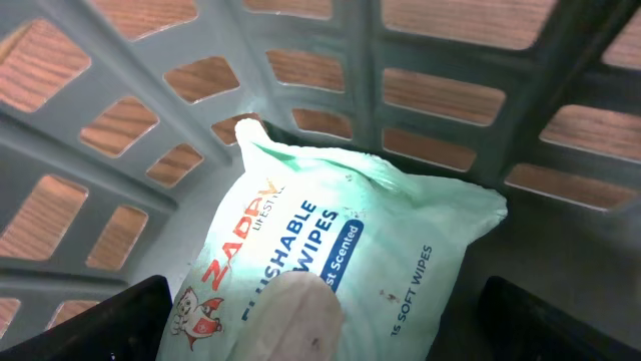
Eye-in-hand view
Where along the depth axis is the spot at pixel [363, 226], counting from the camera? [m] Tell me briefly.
Looks like 0.080 meters.
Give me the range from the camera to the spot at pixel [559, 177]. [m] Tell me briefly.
Looks like 0.085 meters.
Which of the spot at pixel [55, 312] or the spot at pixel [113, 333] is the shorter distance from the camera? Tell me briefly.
the spot at pixel [113, 333]
